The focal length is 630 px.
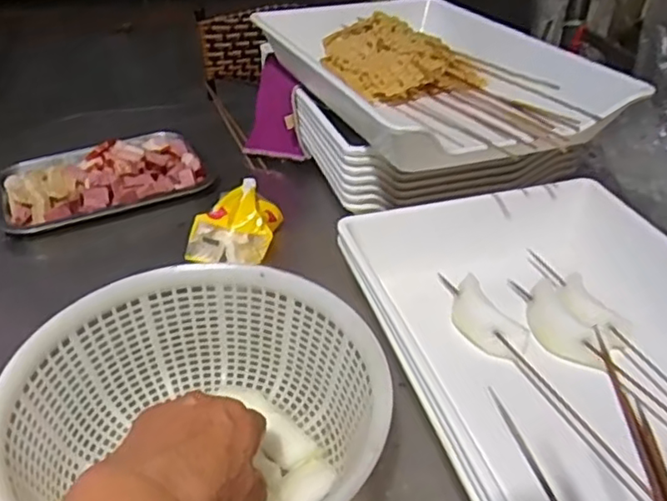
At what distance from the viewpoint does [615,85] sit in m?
0.61

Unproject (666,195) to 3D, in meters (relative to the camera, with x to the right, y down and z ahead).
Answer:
(0.282, -0.046, 0.557)

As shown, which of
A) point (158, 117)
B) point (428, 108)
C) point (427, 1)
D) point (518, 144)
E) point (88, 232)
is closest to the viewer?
point (518, 144)

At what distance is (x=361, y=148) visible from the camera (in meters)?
0.60

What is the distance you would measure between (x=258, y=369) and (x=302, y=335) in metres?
0.05

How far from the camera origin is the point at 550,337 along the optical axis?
527mm

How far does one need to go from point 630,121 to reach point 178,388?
555 mm

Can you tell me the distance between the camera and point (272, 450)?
444mm

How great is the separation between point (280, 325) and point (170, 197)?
1.071ft

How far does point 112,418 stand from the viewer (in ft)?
1.55

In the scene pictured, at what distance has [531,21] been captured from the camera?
2170 mm

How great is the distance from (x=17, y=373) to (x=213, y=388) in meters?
0.15

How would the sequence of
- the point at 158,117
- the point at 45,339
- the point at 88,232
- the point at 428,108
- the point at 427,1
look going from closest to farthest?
the point at 45,339 → the point at 428,108 → the point at 88,232 → the point at 427,1 → the point at 158,117

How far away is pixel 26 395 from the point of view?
40.3 cm

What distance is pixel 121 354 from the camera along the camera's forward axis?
0.48 metres

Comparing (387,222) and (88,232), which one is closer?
(387,222)

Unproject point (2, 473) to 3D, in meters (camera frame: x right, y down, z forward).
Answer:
(-0.186, 0.126, 0.345)

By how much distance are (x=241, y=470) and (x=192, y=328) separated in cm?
18.1

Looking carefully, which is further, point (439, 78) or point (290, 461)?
point (439, 78)

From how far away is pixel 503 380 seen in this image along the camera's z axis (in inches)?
19.67

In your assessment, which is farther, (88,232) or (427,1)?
(427,1)

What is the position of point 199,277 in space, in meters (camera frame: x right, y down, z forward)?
(-0.104, 0.021, 0.486)

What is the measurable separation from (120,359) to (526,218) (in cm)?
38.8
